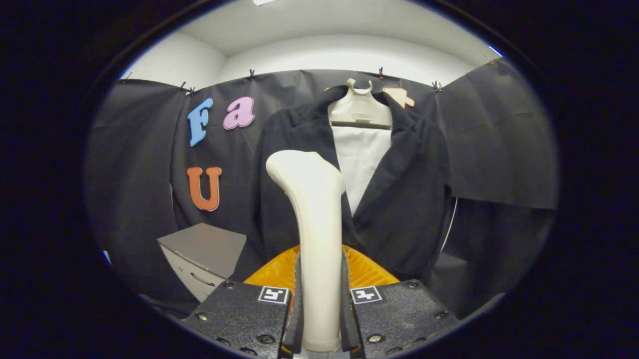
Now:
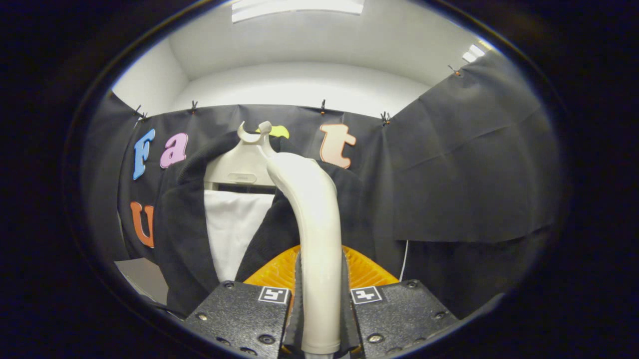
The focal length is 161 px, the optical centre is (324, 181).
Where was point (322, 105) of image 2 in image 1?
[380, 72]
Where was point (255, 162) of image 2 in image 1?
[370, 108]
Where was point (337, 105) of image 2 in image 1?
[393, 73]
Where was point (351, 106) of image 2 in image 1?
[405, 74]
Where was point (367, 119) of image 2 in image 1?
[421, 86]
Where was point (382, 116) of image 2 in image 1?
[434, 85]
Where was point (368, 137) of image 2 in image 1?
[424, 101]
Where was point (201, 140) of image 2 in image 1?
[269, 101]
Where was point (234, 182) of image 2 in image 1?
[355, 120]
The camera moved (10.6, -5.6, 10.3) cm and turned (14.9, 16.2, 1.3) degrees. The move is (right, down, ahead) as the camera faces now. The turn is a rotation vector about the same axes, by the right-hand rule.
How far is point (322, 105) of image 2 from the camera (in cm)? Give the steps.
In image 1: (380, 72)
Lens distortion: too large to triangulate
Estimated depth ≈ 84.3 cm
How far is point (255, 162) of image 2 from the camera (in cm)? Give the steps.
In image 1: (370, 108)
Lens distortion: too large to triangulate
Estimated depth ≈ 23.0 cm
